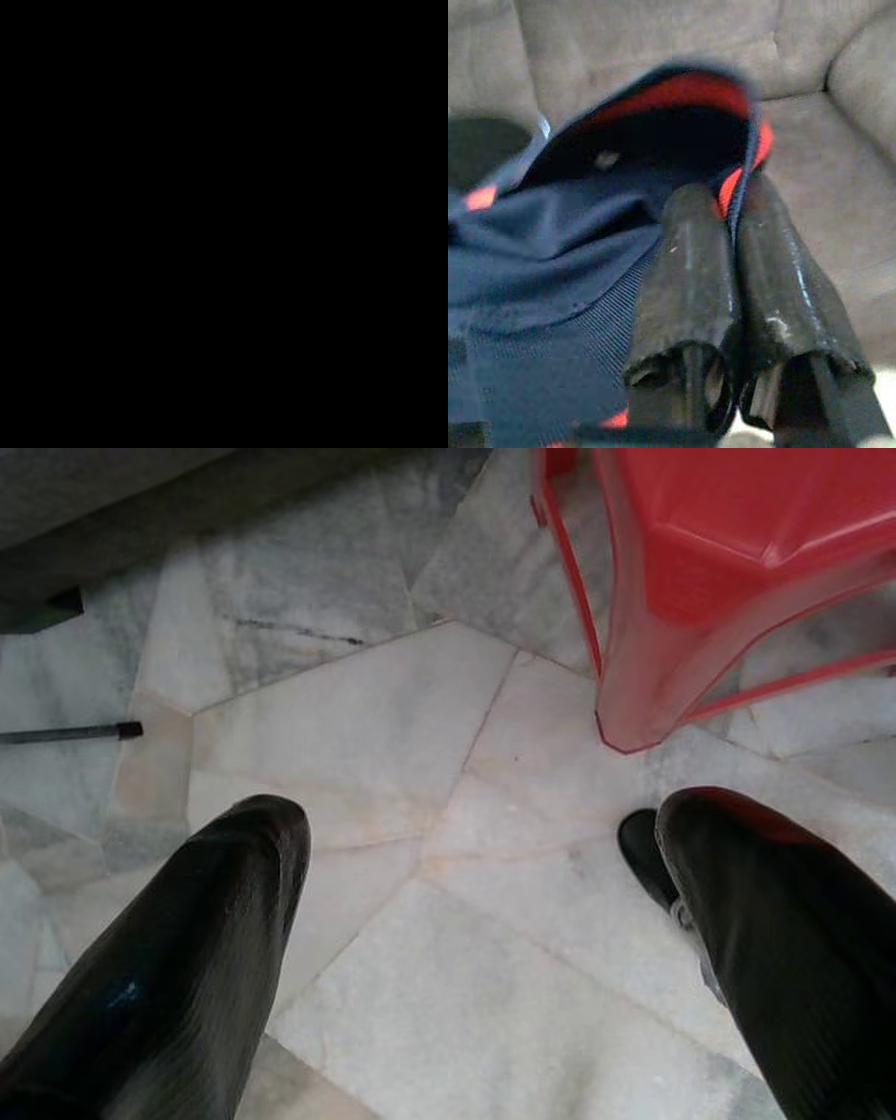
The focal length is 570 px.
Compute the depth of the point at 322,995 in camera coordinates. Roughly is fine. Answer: 0.77 m
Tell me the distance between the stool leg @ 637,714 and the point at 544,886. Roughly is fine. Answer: 0.29 m
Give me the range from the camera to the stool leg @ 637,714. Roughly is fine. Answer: 0.47 m
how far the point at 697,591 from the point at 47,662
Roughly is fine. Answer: 1.00 m
